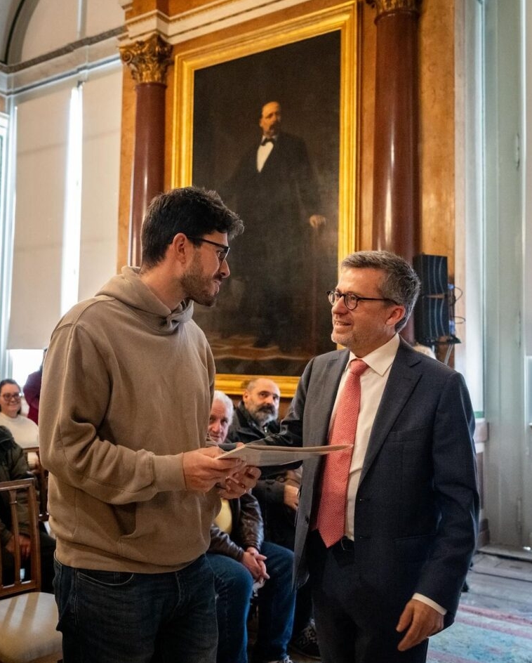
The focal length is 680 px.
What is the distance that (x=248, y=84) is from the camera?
636cm

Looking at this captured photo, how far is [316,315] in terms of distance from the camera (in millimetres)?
5822

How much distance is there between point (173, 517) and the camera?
160cm

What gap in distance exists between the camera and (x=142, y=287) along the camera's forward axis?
1.65 metres

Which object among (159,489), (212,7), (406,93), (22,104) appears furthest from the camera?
(22,104)

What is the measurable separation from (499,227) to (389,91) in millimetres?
1470

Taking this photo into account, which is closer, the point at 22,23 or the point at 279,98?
the point at 279,98

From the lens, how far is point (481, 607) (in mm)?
4255

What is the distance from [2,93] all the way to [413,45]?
6.46 m

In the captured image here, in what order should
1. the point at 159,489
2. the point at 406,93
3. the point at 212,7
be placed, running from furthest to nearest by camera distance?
1. the point at 212,7
2. the point at 406,93
3. the point at 159,489

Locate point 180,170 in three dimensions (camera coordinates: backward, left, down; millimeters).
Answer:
(-6771, 860, -1611)

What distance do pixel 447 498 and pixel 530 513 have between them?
13.8ft

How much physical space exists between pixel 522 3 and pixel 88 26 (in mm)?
5430

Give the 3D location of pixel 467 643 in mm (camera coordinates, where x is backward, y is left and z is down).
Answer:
(-3696, -1090, 1685)

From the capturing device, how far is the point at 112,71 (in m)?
8.27

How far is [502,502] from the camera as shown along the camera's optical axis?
18.4ft

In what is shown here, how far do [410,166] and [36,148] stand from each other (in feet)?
19.1

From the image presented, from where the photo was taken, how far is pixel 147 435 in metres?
1.58

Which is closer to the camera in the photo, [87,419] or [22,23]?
[87,419]

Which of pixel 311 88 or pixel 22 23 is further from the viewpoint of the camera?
pixel 22 23

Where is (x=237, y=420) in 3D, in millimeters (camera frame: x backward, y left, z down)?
(-4028, 169, 526)

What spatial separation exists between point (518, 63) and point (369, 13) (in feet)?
4.30

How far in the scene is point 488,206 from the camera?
5753 mm
